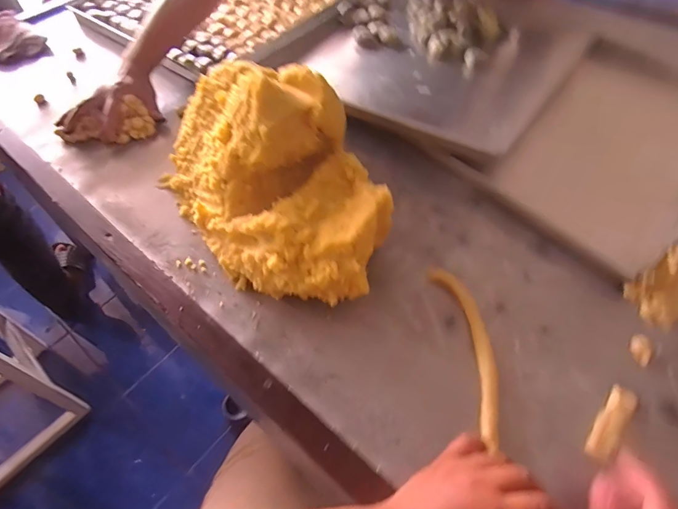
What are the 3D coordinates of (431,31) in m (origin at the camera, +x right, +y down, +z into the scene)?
(0.188, -0.464, 0.882)

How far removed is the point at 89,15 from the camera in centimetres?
93.6

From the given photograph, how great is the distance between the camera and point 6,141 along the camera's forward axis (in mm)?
715

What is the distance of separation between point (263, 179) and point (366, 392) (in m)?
0.314

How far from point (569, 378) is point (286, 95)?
18.80 inches

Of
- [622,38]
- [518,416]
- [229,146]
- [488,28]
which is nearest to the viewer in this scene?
[518,416]

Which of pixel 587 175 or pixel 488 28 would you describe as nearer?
pixel 587 175

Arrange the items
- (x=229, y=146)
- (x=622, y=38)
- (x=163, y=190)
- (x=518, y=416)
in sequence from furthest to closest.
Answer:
(x=622, y=38) → (x=163, y=190) → (x=229, y=146) → (x=518, y=416)

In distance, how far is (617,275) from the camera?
0.584m

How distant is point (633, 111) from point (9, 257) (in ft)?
4.790

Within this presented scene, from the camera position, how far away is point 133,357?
1.173 meters

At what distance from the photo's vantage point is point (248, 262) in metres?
0.527

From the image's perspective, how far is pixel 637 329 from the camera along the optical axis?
1.761 feet

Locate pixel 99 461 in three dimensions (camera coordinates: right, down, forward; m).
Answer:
(-0.658, 0.568, 1.081)

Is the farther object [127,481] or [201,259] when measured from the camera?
[127,481]

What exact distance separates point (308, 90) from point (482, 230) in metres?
0.321

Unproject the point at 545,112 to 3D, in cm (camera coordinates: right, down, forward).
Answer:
(35.0, -24.4, 74.5)

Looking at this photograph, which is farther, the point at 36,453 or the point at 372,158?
the point at 36,453

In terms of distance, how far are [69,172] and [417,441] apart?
0.684 meters

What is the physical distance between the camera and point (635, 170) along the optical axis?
677 mm

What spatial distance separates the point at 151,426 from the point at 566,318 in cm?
105.4

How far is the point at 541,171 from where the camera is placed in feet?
2.267

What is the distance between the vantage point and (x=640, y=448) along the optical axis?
1.476 feet
